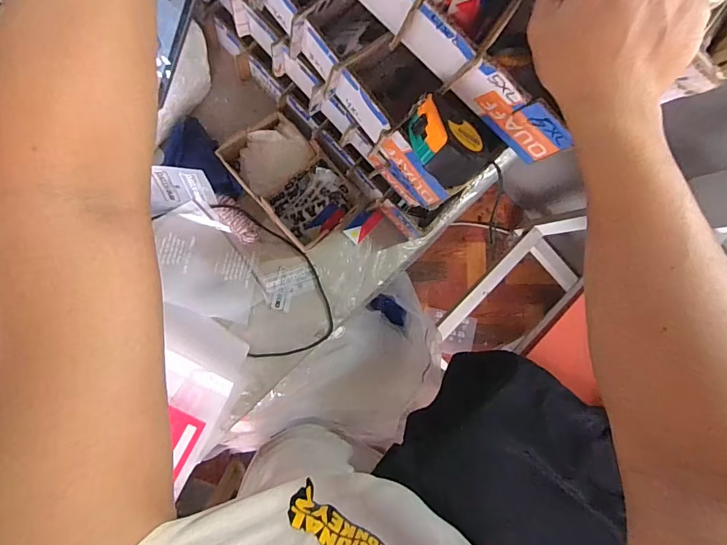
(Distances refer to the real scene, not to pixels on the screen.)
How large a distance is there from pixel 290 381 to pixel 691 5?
2.795 feet

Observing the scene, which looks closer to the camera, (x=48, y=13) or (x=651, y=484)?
(x=48, y=13)

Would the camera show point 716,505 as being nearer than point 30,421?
No

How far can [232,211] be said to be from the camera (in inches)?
23.37

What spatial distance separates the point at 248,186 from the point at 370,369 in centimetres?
52.4

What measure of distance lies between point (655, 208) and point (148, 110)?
30.9 cm

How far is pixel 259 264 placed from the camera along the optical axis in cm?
62.6

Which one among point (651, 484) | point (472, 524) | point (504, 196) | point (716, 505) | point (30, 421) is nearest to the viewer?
point (30, 421)

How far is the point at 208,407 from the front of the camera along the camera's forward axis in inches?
22.50

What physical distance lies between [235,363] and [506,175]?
1.175m

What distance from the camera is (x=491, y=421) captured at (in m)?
0.548

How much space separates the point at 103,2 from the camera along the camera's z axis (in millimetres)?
223

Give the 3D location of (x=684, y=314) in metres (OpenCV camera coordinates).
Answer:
(0.172, 0.023, 0.225)

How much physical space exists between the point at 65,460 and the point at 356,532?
0.657 feet

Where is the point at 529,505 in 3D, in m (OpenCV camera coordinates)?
(0.203, 0.286, 0.513)

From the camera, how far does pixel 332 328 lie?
636mm

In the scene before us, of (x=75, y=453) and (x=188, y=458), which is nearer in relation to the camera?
(x=75, y=453)

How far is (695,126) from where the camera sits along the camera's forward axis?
30.48 inches

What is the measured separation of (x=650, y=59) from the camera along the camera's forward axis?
26.5 centimetres

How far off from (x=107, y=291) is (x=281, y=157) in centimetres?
43.2

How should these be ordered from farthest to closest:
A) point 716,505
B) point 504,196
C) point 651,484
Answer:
point 504,196, point 651,484, point 716,505

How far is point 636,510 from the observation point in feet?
0.764

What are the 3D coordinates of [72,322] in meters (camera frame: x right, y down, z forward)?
(-0.135, 0.023, 0.195)
